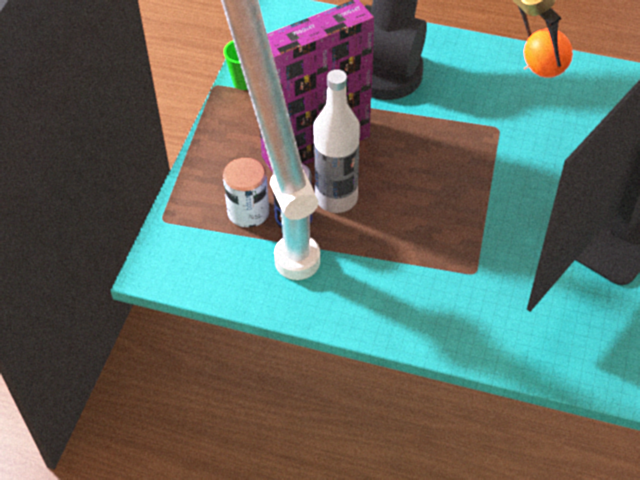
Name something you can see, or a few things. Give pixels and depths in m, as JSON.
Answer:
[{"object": "can", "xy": [246, 192], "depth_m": 1.838}]

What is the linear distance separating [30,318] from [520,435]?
119.1 cm

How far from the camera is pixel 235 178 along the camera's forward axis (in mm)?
1845

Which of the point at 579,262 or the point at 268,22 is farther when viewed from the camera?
the point at 268,22

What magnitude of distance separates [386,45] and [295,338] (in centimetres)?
59.5

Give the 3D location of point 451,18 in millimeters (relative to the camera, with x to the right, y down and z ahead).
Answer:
(427, -719, 3523)

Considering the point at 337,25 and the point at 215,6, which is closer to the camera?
the point at 337,25

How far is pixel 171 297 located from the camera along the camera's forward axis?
6.018 ft

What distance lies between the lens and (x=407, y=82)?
6.834 ft

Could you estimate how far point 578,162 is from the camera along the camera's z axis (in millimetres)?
1467

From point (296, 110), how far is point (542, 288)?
0.523m

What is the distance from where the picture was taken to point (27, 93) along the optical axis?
2.033 meters

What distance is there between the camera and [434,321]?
1.800 meters

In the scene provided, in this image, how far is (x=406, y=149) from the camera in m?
2.026

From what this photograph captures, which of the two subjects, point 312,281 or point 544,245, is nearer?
point 544,245

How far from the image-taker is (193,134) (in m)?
2.056

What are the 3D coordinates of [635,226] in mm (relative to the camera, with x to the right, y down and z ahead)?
(552, -24, 1900)

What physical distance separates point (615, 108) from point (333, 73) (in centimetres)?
45.8
